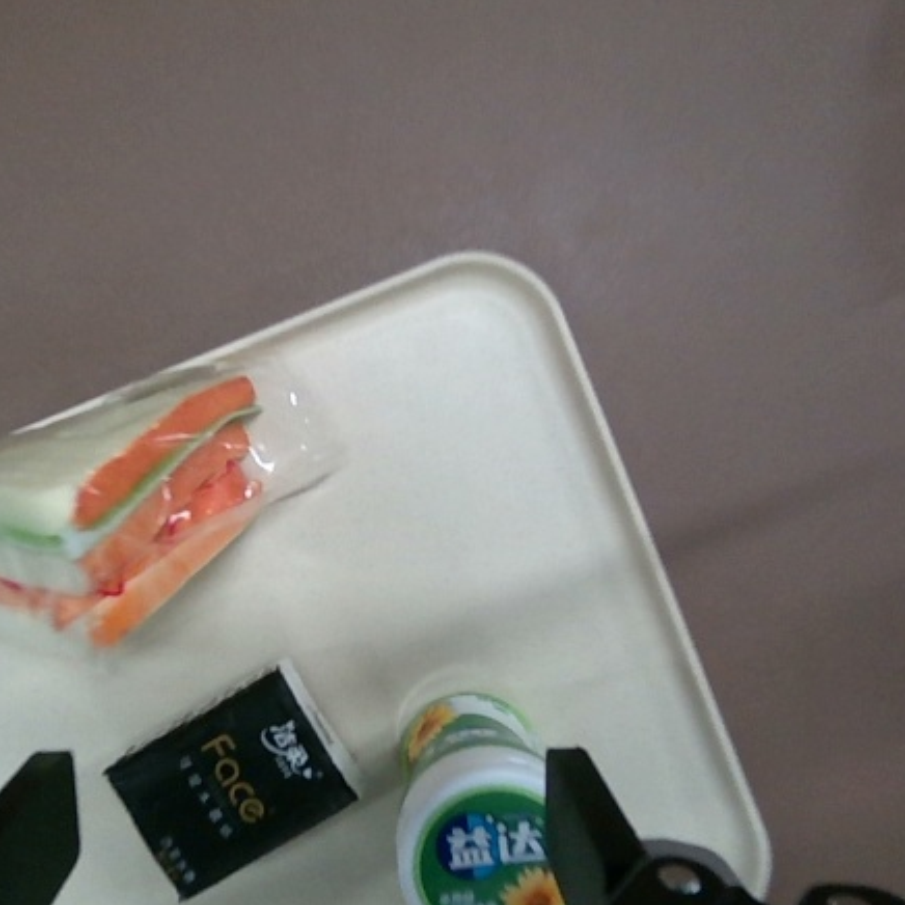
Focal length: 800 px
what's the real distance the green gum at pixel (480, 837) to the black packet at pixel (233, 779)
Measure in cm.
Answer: 9.5
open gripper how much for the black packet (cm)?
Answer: 7.4
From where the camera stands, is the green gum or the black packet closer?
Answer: green gum
